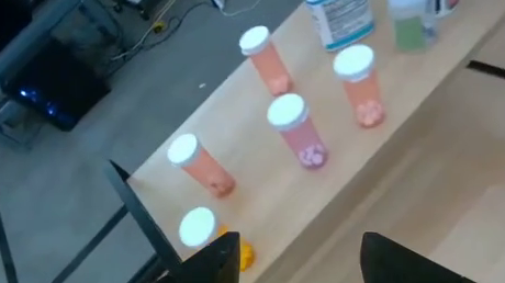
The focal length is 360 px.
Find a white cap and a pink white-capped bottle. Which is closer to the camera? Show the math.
White cap: at (198, 226), depth ~ 23.4 cm
Pink white-capped bottle: at (256, 44), depth ~ 30.4 cm
Compare the depths: 23.4 < 30.4
Closer to the camera: white cap
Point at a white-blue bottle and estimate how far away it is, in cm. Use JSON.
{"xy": [341, 9], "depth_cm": 31.3}
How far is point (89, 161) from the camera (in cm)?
172.7
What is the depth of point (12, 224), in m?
1.715
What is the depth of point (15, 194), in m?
1.836
